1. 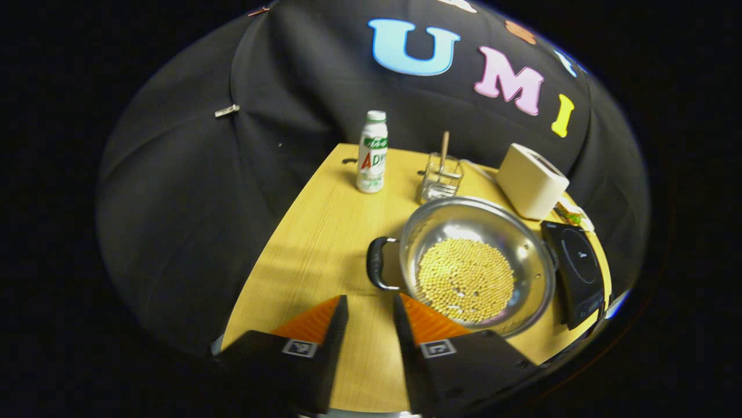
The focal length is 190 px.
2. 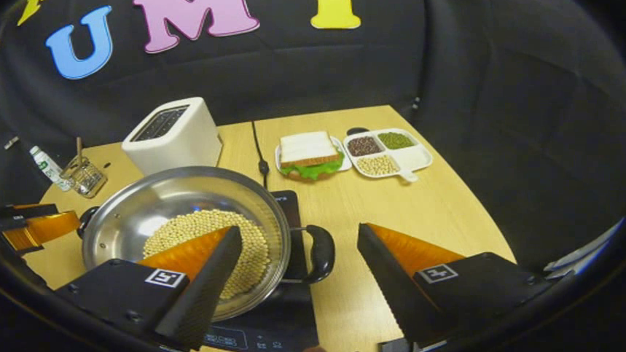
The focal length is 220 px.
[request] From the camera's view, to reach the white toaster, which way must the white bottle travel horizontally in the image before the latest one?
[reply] right
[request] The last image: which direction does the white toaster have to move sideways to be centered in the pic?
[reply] right
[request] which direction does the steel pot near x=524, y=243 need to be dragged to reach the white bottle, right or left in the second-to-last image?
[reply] left
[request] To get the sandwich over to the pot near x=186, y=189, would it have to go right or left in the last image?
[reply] left
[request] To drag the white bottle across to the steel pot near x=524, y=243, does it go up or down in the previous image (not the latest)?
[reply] down
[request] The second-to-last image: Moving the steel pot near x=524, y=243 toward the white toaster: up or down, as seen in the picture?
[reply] up
